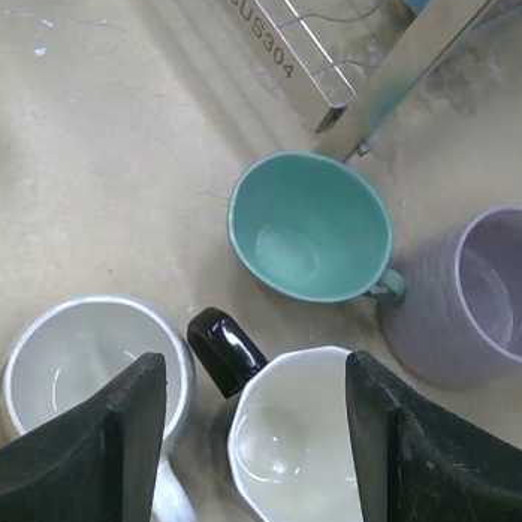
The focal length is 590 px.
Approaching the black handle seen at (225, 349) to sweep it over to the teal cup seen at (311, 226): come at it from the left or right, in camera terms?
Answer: left
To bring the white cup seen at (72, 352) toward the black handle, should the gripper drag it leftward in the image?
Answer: no
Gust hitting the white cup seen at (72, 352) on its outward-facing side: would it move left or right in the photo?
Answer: right
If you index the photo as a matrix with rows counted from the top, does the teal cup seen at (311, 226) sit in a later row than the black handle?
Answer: no
